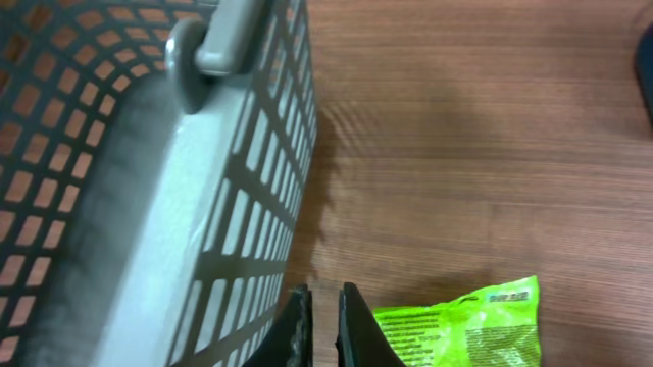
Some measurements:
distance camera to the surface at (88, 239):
0.330 metres
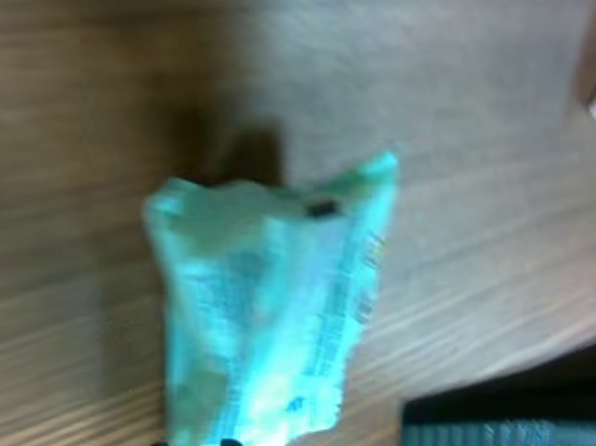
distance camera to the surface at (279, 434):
0.178 metres
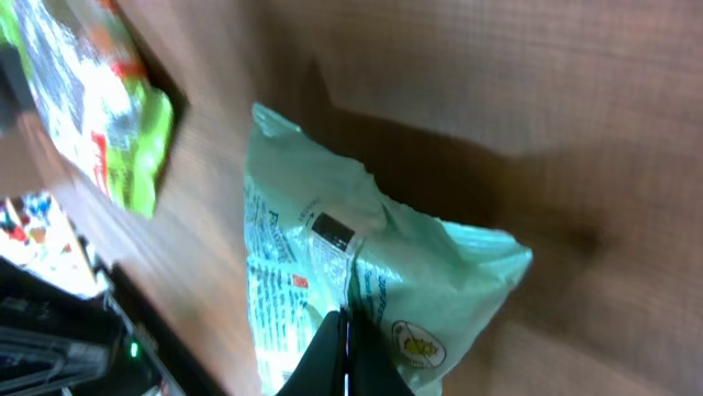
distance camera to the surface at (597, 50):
0.057 metres
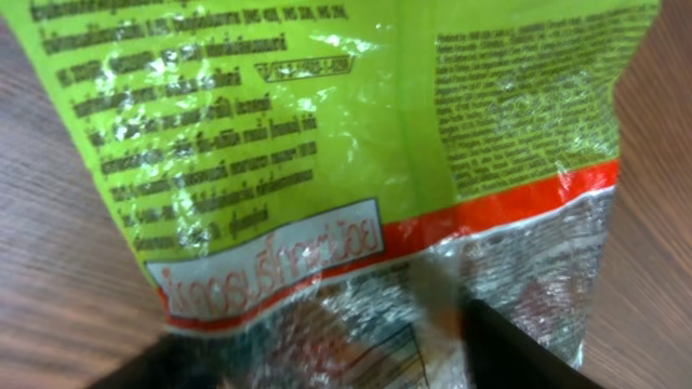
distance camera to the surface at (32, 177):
0.073 metres
